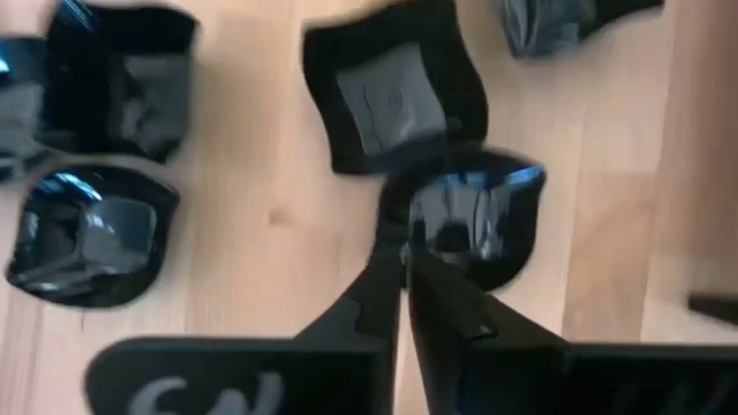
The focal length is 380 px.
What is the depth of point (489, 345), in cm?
5.7
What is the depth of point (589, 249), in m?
0.244
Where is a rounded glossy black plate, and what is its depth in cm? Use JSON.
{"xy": [459, 201], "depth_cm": 21.7}
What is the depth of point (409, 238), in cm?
21.9
